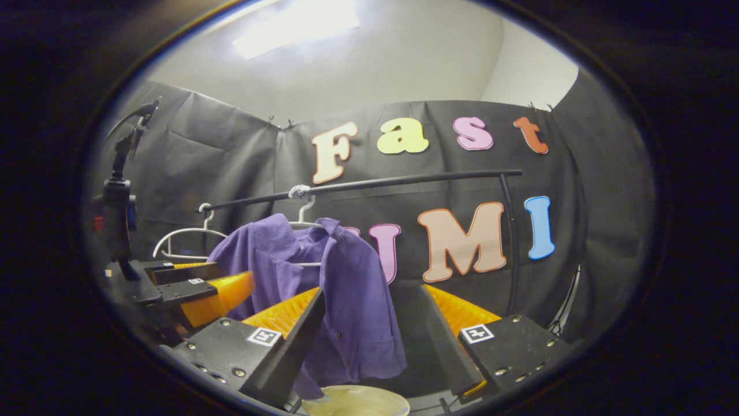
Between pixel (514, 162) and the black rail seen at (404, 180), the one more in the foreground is the black rail seen at (404, 180).
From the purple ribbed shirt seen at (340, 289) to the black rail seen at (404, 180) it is 30.0 cm.
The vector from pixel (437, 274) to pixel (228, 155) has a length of 107.8 cm.
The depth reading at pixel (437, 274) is 61.4 cm.
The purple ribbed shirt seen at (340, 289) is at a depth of 37.1 cm.
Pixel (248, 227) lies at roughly 30.3 cm from the camera.
